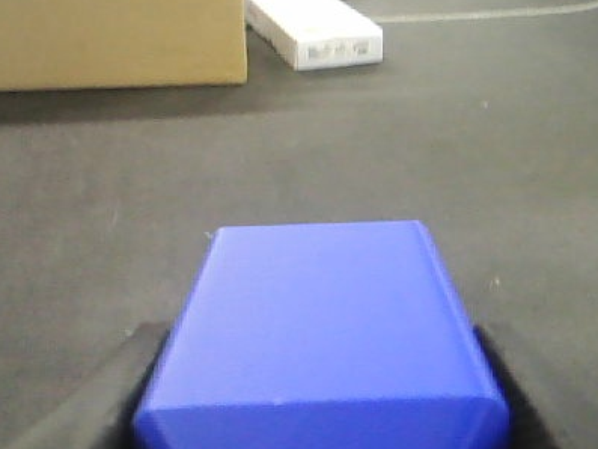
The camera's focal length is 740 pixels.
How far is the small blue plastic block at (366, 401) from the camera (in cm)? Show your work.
Actual span ≈ 4.5 cm
Edges: (142, 401), (503, 401)
Span in pixels = 503 − 142 = 361 px
Distance = focal length × actual span ÷ span in pixels = 740 × 4.5 ÷ 361 = 9.2 cm
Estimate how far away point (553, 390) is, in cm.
9.7
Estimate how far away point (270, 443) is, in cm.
8.5
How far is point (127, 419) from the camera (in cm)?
9.0
